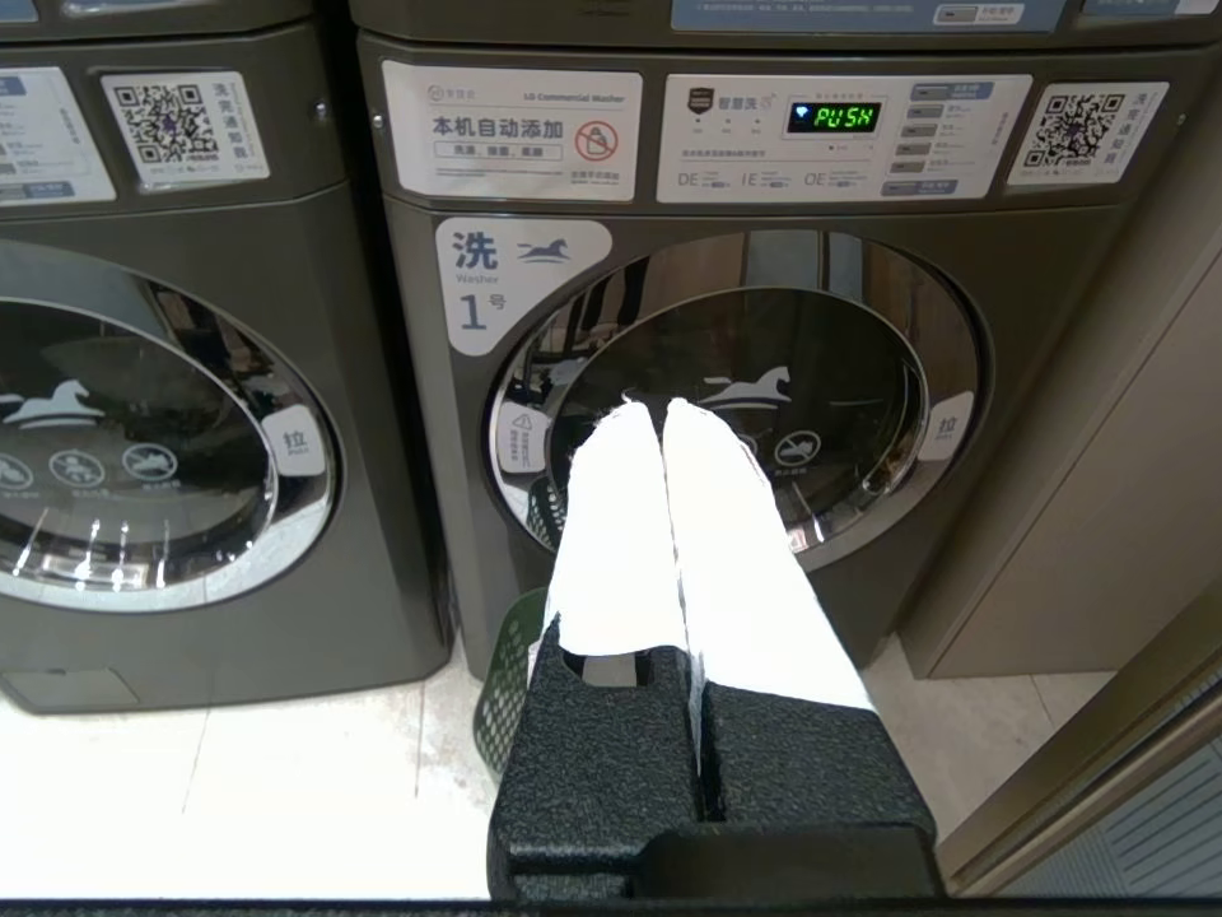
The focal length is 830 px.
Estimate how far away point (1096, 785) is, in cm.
68.2
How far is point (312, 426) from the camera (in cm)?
88.8
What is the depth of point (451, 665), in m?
1.359
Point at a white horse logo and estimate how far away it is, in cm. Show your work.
Pixel: (755, 396)
Edge pixels: (701, 399), (779, 387)
Size in the image = sqrt((779 - 701)^2 + (399 - 387)^2) = 79 px
Real size: about 8.6 cm
Depth = focal length * real size / size in the image = 830 * 8.6 / 79 = 90.4 cm
